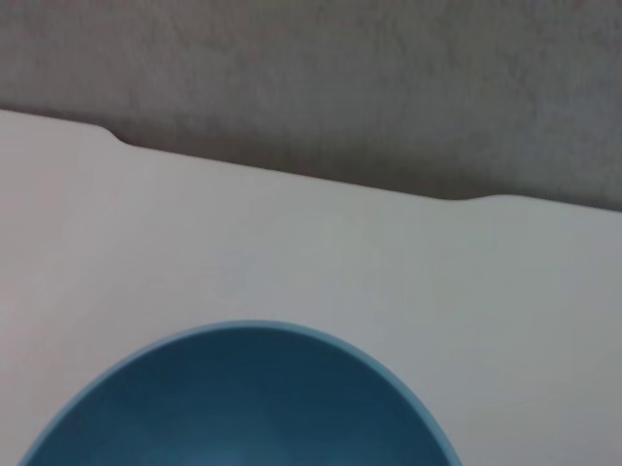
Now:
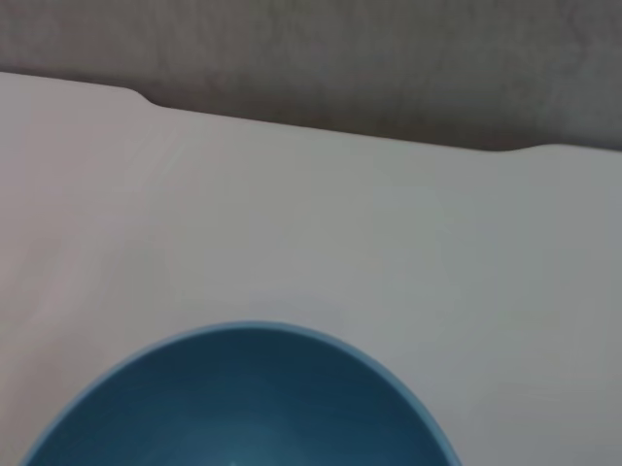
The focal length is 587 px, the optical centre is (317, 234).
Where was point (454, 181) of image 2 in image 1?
[411, 227]
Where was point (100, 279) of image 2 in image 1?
[60, 318]
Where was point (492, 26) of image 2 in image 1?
[448, 84]
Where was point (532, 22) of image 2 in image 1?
[485, 82]
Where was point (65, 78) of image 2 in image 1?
[36, 112]
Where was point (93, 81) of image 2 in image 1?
[64, 116]
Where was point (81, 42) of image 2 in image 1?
[53, 78]
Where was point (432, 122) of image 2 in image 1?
[393, 169]
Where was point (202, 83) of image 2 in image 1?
[172, 123]
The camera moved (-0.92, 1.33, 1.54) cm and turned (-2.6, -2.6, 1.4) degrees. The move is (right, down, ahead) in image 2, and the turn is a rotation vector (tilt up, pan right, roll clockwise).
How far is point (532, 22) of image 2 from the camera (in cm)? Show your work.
In image 1: (485, 82)
Lens distortion: small
Without the rotation = (485, 82) rotated by (2.6, 2.6, -1.4) degrees = (512, 46)
Parallax in y = 46 − 22 = 24 px
Pixels from centre = 46 − 234 = -188 px
Depth = (focal length × move down − pixels from centre × move ahead) ÷ parallax = (587 × 1.33 − (-188) × 1.54) ÷ 24 = (780.71 − (-289.52)) ÷ 24 = 1070.23 ÷ 24 = 44.6 cm
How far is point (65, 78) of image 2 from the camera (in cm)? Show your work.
In image 1: (36, 112)
Lens distortion: small
Without the rotation = (36, 112) rotated by (2.6, 2.6, -1.4) degrees = (62, 93)
Parallax in y = 93 − 78 = 15 px
Pixels from centre = 93 − 234 = -141 px
Depth = (focal length × move down − pixels from centre × move ahead) ÷ parallax = (587 × 1.33 − (-141) × 1.54) ÷ 15 = (780.71 − (-217.14)) ÷ 15 = 997.85 ÷ 15 = 66.5 cm
